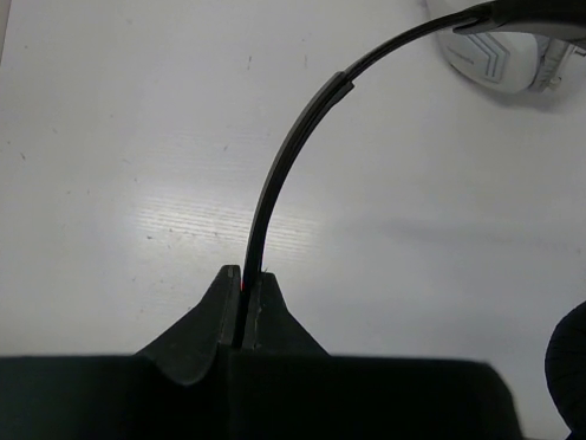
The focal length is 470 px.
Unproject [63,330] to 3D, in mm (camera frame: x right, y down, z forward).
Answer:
(-258, 124, 503)

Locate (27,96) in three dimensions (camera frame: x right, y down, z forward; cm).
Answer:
(-31.4, -14.6, 53.2)

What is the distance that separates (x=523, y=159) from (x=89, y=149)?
48.4 centimetres

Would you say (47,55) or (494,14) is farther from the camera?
(47,55)

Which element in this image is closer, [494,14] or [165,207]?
[494,14]

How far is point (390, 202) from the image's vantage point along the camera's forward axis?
0.510 m

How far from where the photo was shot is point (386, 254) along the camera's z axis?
1.654ft

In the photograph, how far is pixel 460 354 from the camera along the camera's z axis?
49.1 centimetres

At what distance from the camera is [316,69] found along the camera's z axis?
0.527 metres

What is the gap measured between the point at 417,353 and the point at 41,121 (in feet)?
1.633

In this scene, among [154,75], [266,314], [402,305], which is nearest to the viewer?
[266,314]

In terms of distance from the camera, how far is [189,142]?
1.712ft

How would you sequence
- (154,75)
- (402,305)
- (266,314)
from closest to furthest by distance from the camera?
1. (266,314)
2. (402,305)
3. (154,75)

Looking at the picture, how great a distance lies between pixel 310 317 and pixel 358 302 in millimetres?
54

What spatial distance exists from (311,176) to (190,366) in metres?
0.450

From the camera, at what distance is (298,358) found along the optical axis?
0.114ft

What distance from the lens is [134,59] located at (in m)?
0.533

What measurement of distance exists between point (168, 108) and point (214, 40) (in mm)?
95

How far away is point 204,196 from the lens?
51.5cm

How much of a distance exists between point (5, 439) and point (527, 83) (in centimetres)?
52.1

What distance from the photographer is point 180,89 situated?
528 millimetres

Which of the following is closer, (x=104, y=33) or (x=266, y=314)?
(x=266, y=314)

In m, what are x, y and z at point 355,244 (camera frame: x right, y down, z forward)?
(0.066, 0.026, 0.506)
